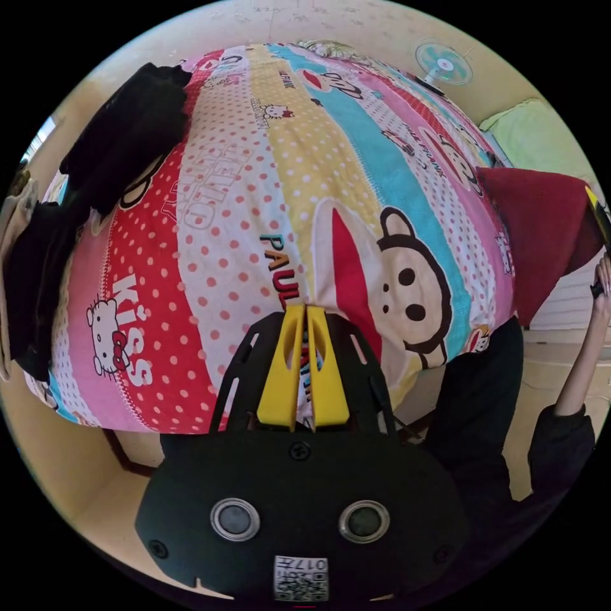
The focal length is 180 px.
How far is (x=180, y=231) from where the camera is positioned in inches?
5.28

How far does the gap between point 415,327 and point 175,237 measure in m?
0.254

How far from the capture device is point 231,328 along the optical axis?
13.7cm

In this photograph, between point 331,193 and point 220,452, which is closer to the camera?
point 220,452

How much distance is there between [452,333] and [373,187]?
0.200 metres

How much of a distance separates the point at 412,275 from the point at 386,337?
75mm

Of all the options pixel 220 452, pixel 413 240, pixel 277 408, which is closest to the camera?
pixel 220 452

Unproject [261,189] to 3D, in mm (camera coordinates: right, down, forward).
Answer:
(-46, -121, 150)

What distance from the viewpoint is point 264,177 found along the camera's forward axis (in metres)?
0.152

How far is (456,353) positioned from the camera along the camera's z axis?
0.599 feet

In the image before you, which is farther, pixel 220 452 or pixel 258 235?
pixel 258 235

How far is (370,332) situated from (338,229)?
9.8 cm

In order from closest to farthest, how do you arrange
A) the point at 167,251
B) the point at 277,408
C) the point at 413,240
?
the point at 277,408
the point at 167,251
the point at 413,240

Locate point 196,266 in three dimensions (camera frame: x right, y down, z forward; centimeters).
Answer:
(-9.6, -3.9, 13.5)

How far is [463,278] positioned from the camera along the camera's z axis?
0.621 ft

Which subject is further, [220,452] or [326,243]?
[326,243]

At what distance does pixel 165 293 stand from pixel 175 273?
2.1 cm

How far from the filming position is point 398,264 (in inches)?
6.66

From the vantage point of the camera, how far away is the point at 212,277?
5.39 inches

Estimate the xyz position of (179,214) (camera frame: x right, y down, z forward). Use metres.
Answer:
(-0.127, -0.096, 0.134)

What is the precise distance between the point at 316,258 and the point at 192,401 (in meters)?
0.171

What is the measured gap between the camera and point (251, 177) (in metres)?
0.149

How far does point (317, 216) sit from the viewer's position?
15.4cm
